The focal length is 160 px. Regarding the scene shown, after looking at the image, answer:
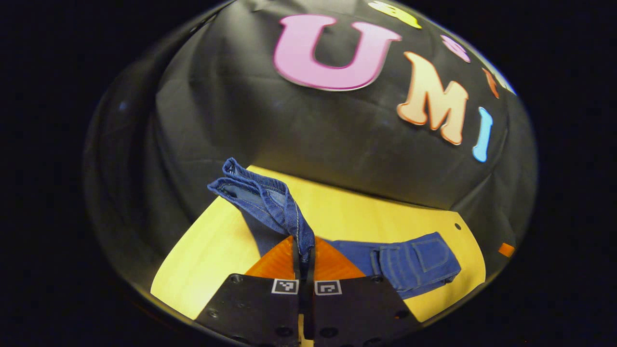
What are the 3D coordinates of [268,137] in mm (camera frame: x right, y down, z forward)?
(-115, -127, 418)

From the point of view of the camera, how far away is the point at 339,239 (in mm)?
330

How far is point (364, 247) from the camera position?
0.990ft

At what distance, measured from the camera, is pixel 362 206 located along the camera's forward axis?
458 millimetres

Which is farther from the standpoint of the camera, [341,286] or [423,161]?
[423,161]

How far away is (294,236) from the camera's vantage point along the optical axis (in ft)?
0.418

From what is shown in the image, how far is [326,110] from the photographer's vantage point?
0.347 meters

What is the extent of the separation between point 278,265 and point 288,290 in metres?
0.033

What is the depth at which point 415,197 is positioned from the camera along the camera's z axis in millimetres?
469

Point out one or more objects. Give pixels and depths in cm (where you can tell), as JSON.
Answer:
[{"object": "worktop", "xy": [203, 256], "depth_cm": 21.7}, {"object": "jeans", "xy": [289, 211]}]

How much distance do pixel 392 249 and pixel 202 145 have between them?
665 mm

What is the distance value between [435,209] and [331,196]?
50.4 centimetres

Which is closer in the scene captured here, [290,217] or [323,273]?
[323,273]

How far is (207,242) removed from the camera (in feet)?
0.816

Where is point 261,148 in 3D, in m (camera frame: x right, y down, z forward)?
(-0.144, -0.098, 0.445)

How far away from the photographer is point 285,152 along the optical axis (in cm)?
44.4

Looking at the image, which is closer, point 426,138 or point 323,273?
point 323,273

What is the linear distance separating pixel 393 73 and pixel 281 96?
0.286m
